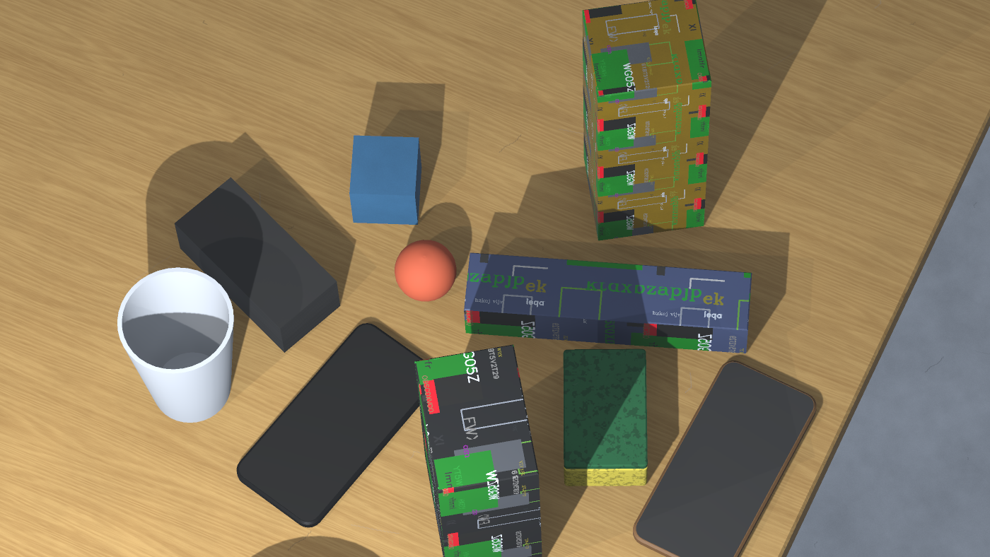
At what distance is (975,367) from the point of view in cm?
342.8

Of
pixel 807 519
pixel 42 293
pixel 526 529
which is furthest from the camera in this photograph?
pixel 807 519

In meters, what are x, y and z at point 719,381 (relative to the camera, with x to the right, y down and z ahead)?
(0.153, 0.070, 2.594)

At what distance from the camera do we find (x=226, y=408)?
2.604 m

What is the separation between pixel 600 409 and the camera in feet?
8.385

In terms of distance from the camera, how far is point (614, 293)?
2590 mm

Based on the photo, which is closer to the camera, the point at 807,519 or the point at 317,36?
the point at 317,36

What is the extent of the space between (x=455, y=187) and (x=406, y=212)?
0.047m

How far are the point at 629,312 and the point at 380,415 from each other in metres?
0.184

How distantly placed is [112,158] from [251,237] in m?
0.139

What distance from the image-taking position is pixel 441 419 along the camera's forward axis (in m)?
2.422

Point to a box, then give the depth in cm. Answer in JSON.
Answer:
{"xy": [607, 302], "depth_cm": 258.7}

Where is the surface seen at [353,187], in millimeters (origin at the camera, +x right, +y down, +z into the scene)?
(-97, -63, 2623)

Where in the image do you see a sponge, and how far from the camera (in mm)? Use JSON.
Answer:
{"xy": [604, 417], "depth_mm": 2553}

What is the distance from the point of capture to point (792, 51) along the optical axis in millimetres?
2712

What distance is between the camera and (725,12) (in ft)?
8.948

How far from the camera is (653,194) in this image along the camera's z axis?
8.524 ft

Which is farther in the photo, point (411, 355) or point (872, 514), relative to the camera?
point (872, 514)

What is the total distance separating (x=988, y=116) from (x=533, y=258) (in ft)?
1.142
